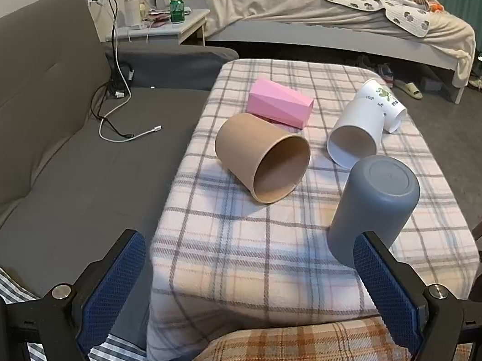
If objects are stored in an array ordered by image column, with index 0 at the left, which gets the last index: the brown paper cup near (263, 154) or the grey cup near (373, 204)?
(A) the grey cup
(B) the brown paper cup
(A)
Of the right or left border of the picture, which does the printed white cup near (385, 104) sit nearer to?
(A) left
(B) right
(B)
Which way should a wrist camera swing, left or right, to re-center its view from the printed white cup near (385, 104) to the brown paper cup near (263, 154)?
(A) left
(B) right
(A)
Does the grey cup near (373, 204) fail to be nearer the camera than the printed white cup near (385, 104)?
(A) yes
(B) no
(B)
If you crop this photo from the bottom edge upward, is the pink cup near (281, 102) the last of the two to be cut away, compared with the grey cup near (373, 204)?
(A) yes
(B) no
(A)
